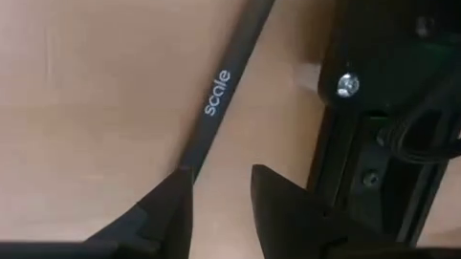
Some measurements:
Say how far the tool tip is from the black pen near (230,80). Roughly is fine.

Approx. 4 centimeters.

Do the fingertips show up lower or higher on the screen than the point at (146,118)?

Lower.

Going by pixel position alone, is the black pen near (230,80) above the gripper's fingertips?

Yes.

